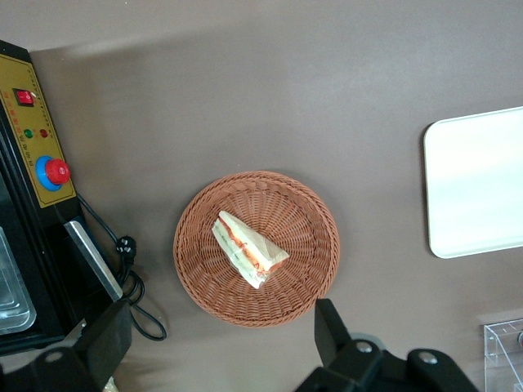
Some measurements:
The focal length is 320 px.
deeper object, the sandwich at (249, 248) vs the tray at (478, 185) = the tray
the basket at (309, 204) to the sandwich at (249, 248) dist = 12.9 cm
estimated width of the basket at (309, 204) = 29.1 cm
